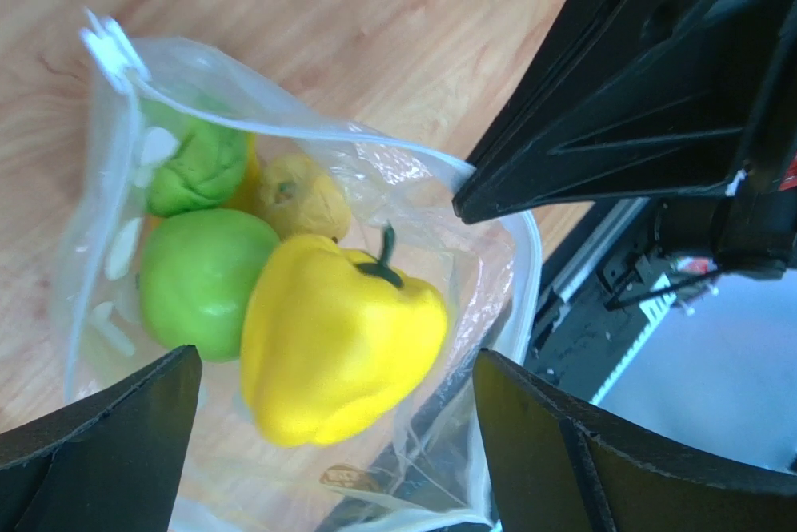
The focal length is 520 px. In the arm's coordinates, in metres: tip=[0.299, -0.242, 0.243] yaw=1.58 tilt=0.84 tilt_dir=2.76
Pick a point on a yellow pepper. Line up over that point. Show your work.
Yellow pepper: pixel (338, 344)
Going straight down, the gripper lands at: (290, 332)
Gap right in the picture ≈ 0.013 m
Gap up in the picture ≈ -0.003 m
Picture right, in the arm's axes = (cos(yaw), sin(yaw)) = (cos(1.58), sin(1.58)) = (-0.009, 1.000)
Picture up, in the arm's axes = (-sin(yaw), cos(yaw)) = (-1.000, -0.009)
Move = gap right × picture right + gap up × picture up = 0.013 × (-0.009, 1.000) + (-0.003) × (-1.000, -0.009) = (0.003, 0.013) m
Goal = tip + move = (0.299, -0.242) + (0.003, 0.013) = (0.302, -0.229) m
Length of the move = √(0.003² + 0.013²) = 0.013 m
Lined up before moving (within 0.02 m)? 0.013 < 0.02, so yes
